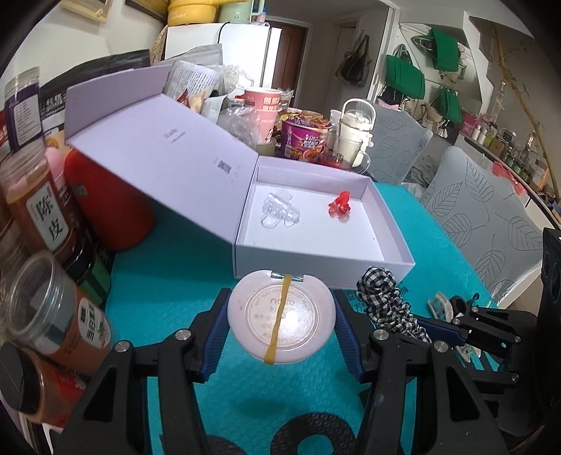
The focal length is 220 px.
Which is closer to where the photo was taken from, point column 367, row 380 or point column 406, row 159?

Point column 367, row 380.

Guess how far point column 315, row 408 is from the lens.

15.4 centimeters.

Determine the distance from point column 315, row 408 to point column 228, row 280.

17.2 centimeters.

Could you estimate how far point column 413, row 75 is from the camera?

119.8 centimeters.

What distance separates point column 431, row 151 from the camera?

165.1 centimeters.

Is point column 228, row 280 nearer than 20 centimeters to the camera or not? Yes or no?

No.

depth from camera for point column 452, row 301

23.7 centimeters.

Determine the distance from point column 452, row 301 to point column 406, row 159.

59.6 centimeters.

